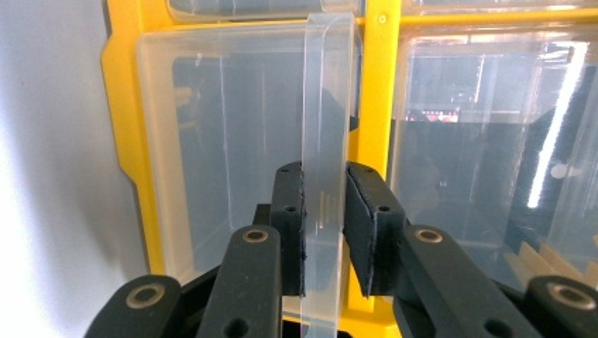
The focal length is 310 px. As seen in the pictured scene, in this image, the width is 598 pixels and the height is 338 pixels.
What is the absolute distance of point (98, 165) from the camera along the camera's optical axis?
0.129 metres

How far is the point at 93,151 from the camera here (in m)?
0.126

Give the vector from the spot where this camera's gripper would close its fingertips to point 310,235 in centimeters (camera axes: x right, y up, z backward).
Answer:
(-0.5, -1.4, 1.9)

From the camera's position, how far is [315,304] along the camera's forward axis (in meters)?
0.097

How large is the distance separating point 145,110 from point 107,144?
25mm

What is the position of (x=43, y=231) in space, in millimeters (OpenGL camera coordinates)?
(-92, -23, -109)

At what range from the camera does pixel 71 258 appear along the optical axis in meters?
0.120

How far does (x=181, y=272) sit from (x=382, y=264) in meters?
0.094

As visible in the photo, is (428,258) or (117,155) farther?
(117,155)

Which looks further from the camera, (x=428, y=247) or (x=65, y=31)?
(x=65, y=31)

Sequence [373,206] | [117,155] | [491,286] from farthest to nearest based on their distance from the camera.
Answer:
[117,155] → [373,206] → [491,286]

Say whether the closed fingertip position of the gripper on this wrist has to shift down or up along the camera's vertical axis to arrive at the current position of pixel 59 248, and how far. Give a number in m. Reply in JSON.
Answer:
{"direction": "down", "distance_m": 0.024}

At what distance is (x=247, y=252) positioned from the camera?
65 mm

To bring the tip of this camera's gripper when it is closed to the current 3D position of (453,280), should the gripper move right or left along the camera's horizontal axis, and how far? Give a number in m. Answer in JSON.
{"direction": "right", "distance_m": 0.020}

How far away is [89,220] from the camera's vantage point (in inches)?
4.99

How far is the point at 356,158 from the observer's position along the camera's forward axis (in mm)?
114

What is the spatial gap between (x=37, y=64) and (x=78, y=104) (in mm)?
19

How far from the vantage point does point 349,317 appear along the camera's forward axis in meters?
0.134

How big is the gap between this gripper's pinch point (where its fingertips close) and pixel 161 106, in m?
0.076

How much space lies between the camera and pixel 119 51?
121 mm

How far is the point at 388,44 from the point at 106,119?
11.8cm

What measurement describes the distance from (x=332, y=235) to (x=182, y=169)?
71mm

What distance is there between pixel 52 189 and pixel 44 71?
4.2 cm

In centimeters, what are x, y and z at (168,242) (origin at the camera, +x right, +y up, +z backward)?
(-5.5, -3.1, -12.8)

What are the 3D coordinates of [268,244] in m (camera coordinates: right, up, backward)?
(-0.007, -0.017, -0.067)

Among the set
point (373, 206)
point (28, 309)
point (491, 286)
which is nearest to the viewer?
point (491, 286)

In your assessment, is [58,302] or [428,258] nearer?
[428,258]
